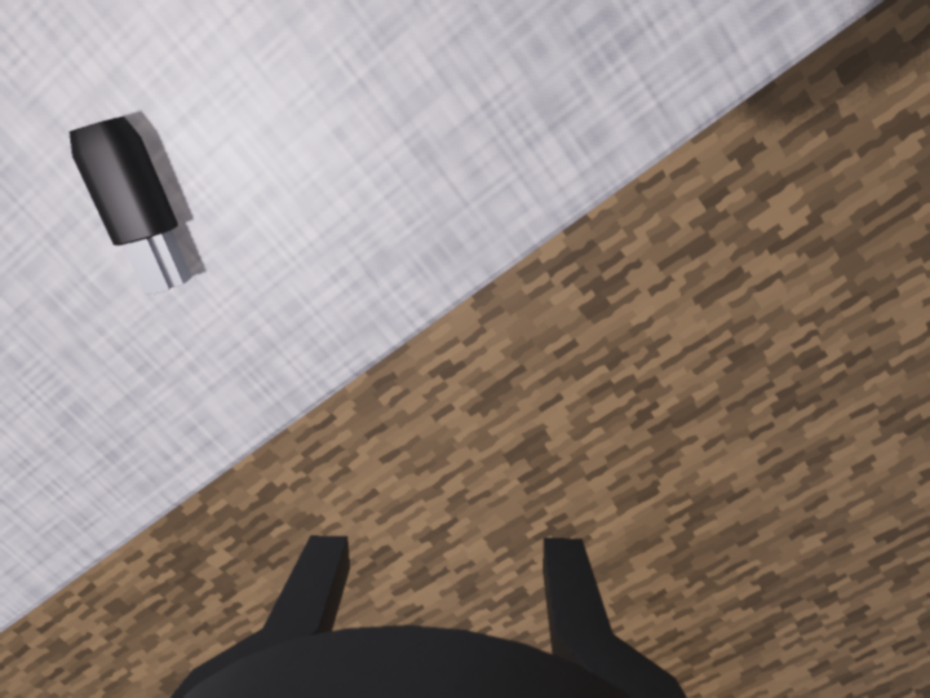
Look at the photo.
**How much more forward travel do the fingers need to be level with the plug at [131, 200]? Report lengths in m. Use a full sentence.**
The forward distance from the fingertips along the tool axis to the plug at [131, 200] is 0.050 m.

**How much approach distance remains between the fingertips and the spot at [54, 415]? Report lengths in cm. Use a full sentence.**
In the gripper's forward direction, the gap from the tips to the spot at [54, 415] measures 6.6 cm.

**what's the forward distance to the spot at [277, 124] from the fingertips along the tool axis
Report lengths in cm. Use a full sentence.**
Depth-wise, along the approach, the spot at [277, 124] lies in front of the fingers by 6.2 cm.

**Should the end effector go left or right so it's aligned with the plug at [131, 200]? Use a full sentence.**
The lateral correction needed for the plug at [131, 200] is to the left.

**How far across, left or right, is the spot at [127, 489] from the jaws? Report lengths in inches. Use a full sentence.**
Taken left-right from the claw, the spot at [127, 489] is located 4.3 in to the left.

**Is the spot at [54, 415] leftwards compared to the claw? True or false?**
True.

